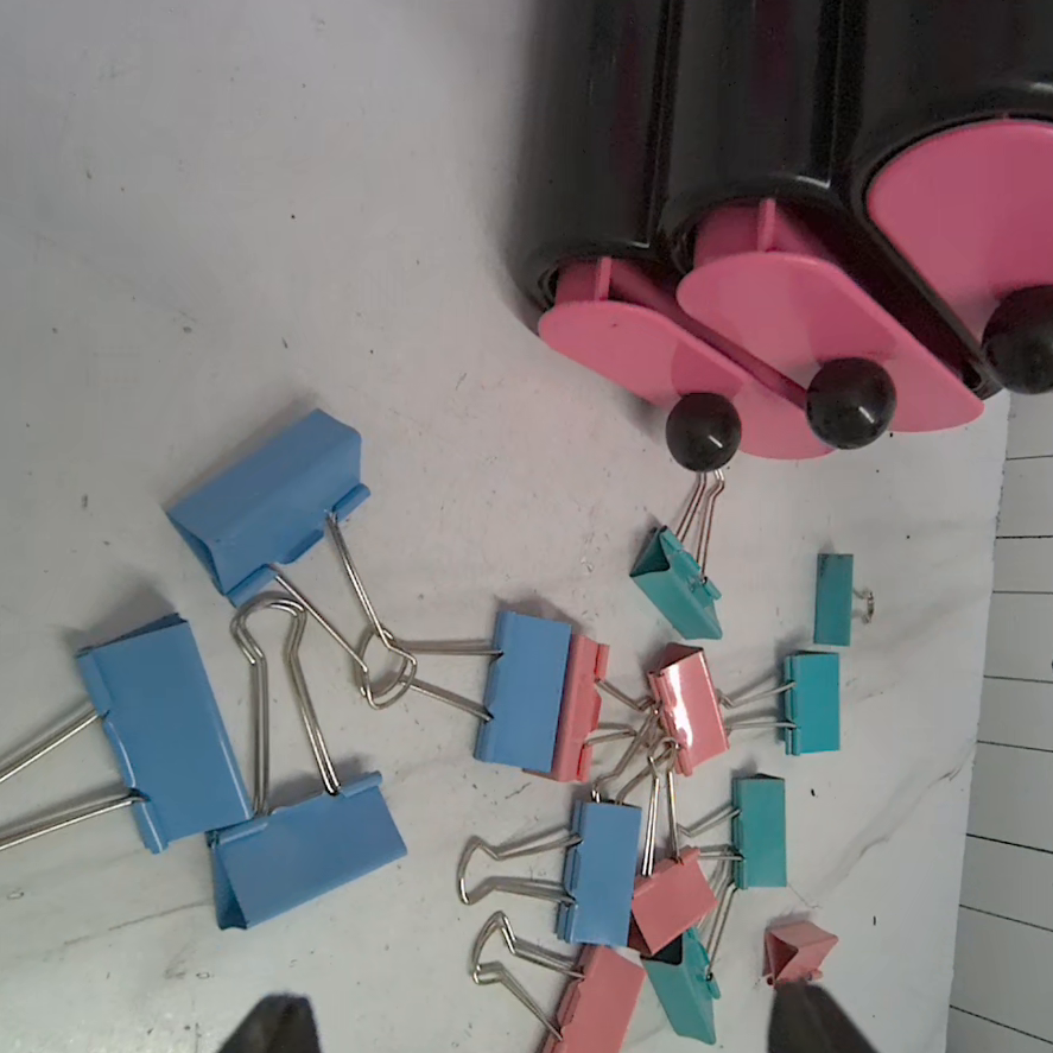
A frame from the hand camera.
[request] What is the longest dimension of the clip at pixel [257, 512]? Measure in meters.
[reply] 0.053 metres.
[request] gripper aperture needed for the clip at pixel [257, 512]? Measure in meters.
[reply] 0.030 metres.
